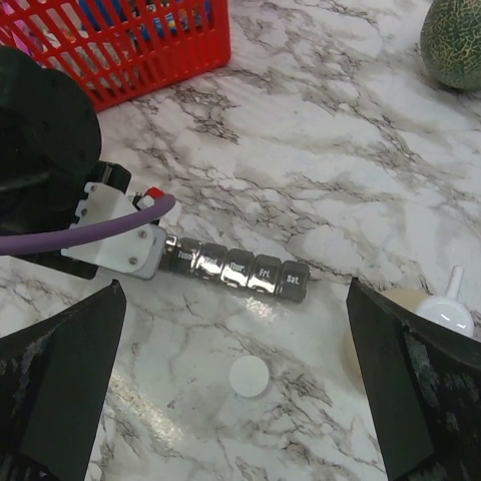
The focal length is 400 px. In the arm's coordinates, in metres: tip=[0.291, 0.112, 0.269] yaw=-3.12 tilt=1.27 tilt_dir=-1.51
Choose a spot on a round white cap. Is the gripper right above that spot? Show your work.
Round white cap: at (250, 371)
Where the gripper would land: (278, 362)
Offset right in the picture ≈ -0.027 m
Offset up in the picture ≈ -0.008 m
Picture right, in the arm's axes = (cos(yaw), sin(yaw)) = (cos(-3.12), sin(-3.12)) = (-1.000, -0.022)
Picture up, in the arm's axes = (-sin(yaw), cos(yaw)) = (0.022, -1.000)
Move = offset right × picture right + offset up × picture up = -0.027 × (-1.000, -0.022) + (-0.008) × (0.022, -1.000) = (0.027, 0.009) m
Target = tip + move = (0.291, 0.112) + (0.027, 0.009) = (0.318, 0.121) m
Distance to move = √(0.027² + 0.009²) = 0.028 m
Lined up (within 0.02 m)? 0.028 ≥ 0.02, so no
